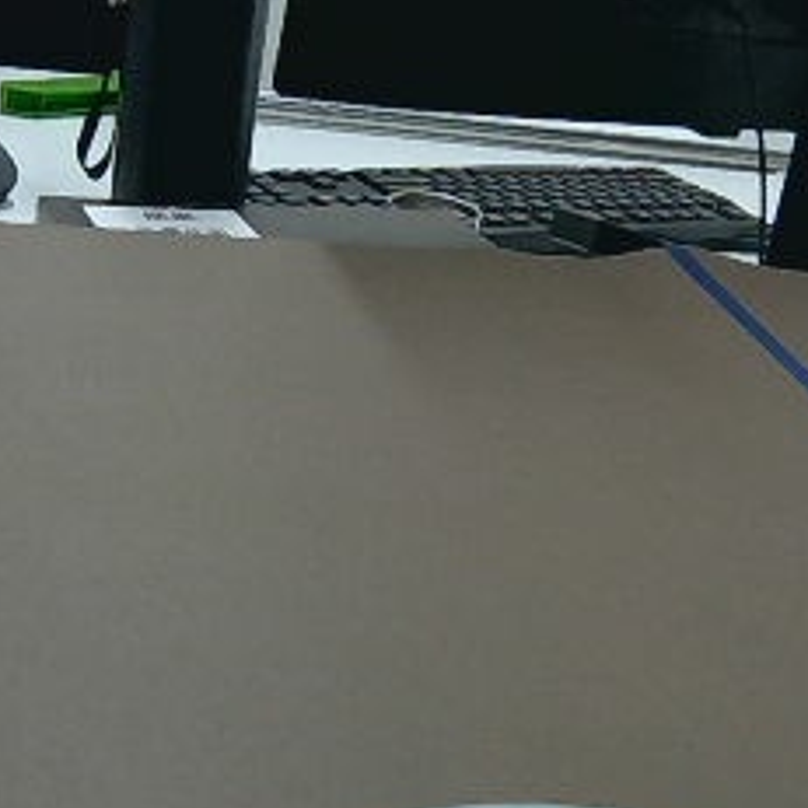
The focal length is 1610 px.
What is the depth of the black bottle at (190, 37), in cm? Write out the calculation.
Physical span ≈ 6.7 cm
Edges: (126, 31), (262, 44)
Span in pixels = sqrt((262 - 126)^2 + (44 - 31)^2) = 137 px
Distance = focal length * physical span / span in pixels = 1610 * 6.7 / 137 = 78.7 cm
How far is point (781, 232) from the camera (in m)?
0.839
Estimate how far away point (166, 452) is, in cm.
48.1
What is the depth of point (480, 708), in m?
0.385
